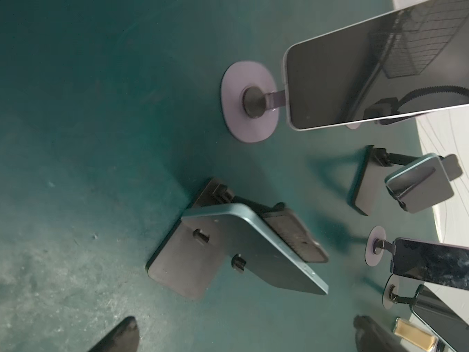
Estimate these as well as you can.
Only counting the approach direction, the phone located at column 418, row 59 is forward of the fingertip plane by 13 centimetres.
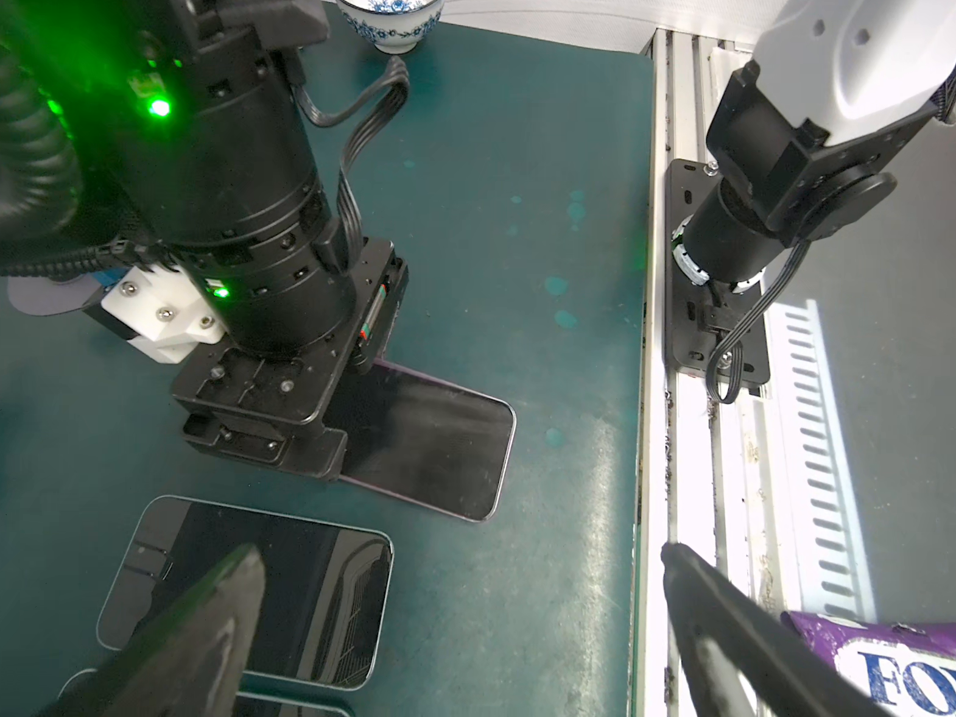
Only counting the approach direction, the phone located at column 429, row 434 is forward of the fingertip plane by 15 centimetres.
